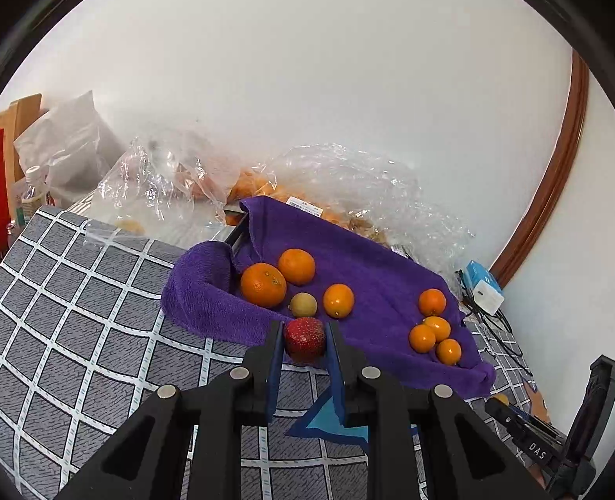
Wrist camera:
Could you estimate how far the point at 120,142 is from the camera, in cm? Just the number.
37.0
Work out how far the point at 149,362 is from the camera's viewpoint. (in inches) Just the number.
4.9
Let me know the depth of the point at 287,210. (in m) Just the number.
0.331
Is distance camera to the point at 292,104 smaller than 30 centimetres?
No.
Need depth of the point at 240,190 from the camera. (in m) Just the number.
0.367
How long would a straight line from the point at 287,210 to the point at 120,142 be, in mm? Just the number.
427
